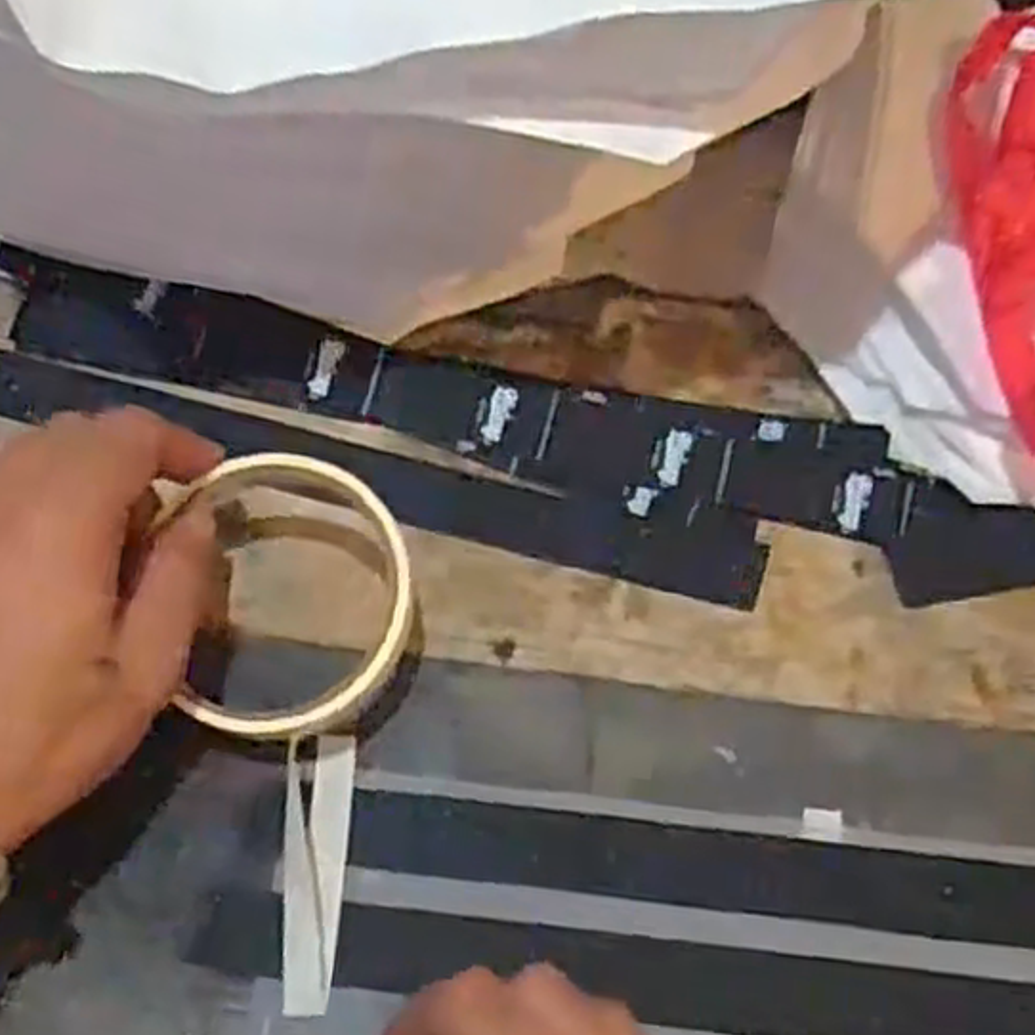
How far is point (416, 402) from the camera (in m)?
0.449
